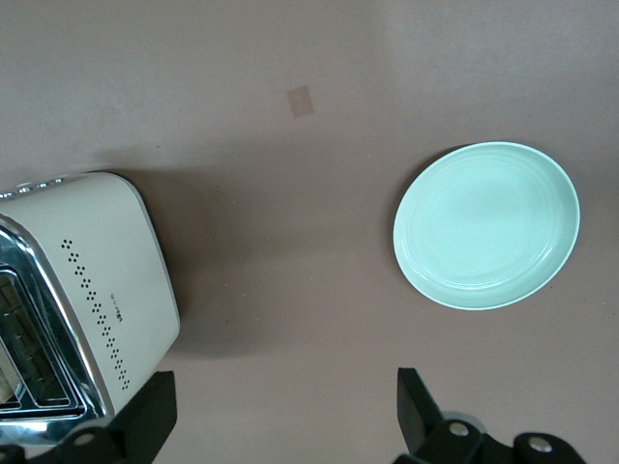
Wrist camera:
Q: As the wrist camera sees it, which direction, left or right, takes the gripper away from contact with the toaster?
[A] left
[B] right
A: [B] right
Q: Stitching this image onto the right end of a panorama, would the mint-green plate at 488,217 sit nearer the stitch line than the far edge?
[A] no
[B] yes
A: [A] no
